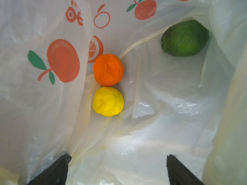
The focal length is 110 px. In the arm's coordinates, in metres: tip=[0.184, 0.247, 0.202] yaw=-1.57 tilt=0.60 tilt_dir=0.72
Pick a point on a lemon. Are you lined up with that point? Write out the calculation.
Lemon: pixel (108, 101)
Going straight down, the gripper lands at: (148, 116)
Error right in the image ~ -0.079 m
Error up in the image ~ 0.035 m
Image right, in the arm's axes = (cos(yaw), sin(yaw)) = (cos(-1.57), sin(-1.57)) = (0.001, -1.000)
Image up, in the arm's axes = (-sin(yaw), cos(yaw)) = (1.000, 0.001)
Move = error right * image right + error up * image up = -0.079 * (0.001, -1.000) + 0.035 * (1.000, 0.001) = (0.035, 0.079) m
Goal = tip + move = (0.184, 0.247) + (0.035, 0.079) = (0.219, 0.326) m
Distance to move = sqrt(0.035**2 + 0.079**2) = 0.086 m
Lined up (within 0.02 m)? 0.086 >= 0.02, so no
